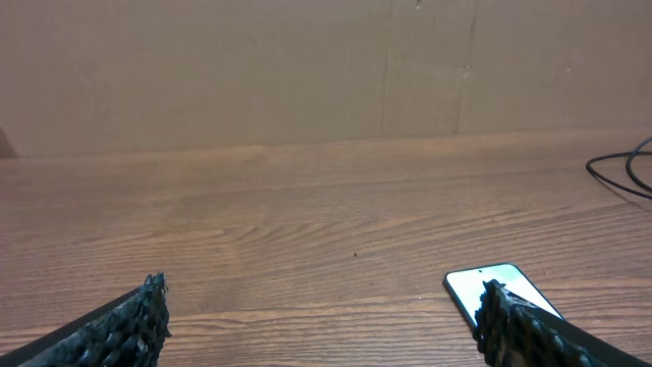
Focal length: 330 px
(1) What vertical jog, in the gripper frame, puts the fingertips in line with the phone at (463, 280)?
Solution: Down: 0.145 m
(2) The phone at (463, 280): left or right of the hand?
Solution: Right
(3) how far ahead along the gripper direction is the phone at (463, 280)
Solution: Approximately 0.167 m
